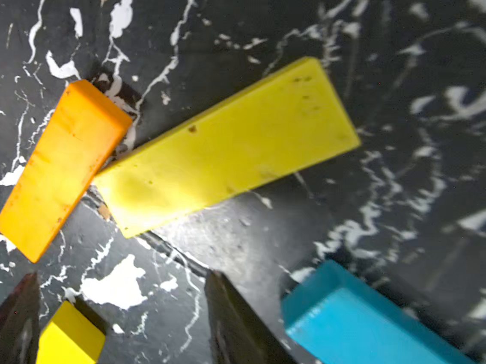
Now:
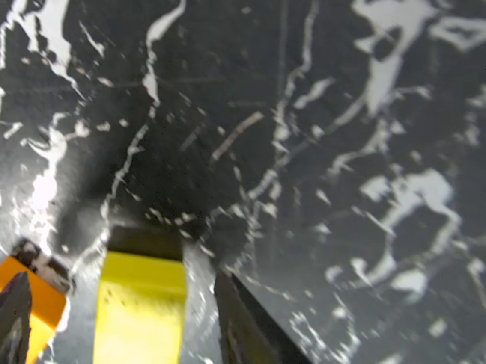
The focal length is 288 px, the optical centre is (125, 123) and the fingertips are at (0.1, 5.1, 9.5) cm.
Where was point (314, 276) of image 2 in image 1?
[397, 107]
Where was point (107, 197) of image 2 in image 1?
[178, 24]
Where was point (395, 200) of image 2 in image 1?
out of view
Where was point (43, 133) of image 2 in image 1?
out of view
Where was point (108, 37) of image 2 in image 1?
out of view
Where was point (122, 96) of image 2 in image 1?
out of view
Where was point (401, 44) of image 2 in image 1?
out of view
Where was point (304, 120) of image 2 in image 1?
out of view
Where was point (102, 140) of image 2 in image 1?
out of view
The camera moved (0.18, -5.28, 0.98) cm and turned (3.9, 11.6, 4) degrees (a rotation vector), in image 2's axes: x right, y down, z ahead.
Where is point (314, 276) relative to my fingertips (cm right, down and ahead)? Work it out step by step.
Match in image 1: (397, 107)
Lens distortion: small
Corrected for the turn = (397, 107) rotated by (-3.9, -11.6, -4) degrees = (302, 113)
Parallax in y = 113 - 276 = -163 px
Pixels from centre = 113 - 123 = -10 px
Depth = (focal length * move down - pixels from centre * move ahead) / parallax = (288 * (-5.28) - (-10) * 0.98) / (-163) = (-1520.64 - (-9.8)) / (-163) = -1510.84 / (-163) = 9.3 cm
Right of the camera ~ 6.1 cm
Down from the camera ~ 4.6 cm
Offset = (right, down, depth) - fingertips = (6.1, 4.6, 9.3) - (0.1, 5.1, 9.5) = (6.0, -0.5, -0.2) cm
Would the fingertips close on that exact spot? no
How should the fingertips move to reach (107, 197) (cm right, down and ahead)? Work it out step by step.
Match in image 1: (178, 24)
Lens distortion: small
Corrected for the turn = (178, 24) rotated by (-3.9, -11.6, -4) degrees = (113, 45)
Parallax in y = 45 - 197 = -152 px
Pixels from centre = 45 - 123 = -78 px
Depth = (focal length * move down - pixels from centre * move ahead) / parallax = (288 * (-5.28) - (-78) * 0.98) / (-152) = (-1520.64 - (-76.44)) / (-152) = -1444.2 / (-152) = 9.5 cm
Right of the camera = (x - centre x) * depth / focal length = (107 - 125) * 9.5 / 288 = -0.6 cm
Down from the camera = (y - centre y) * depth / focal length = (197 - 123) * 9.5 / 288 = 2.4 cm
Offset = (right, down, depth) - fingertips = (-0.6, 2.4, 9.5) - (0.1, 5.1, 9.5) = (-0.7, -2.7, 0.0) cm
Would the fingertips close on that exact spot? no
